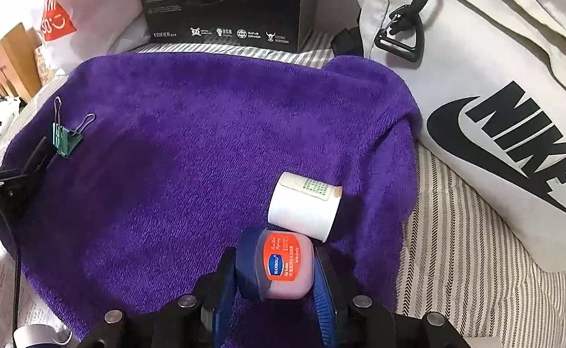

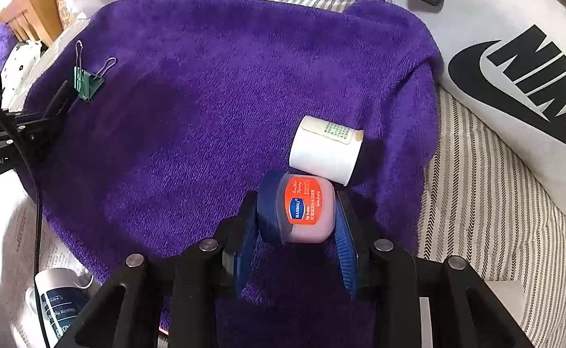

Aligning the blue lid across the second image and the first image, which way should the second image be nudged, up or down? down
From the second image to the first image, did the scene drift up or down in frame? down
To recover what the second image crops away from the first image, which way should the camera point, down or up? up
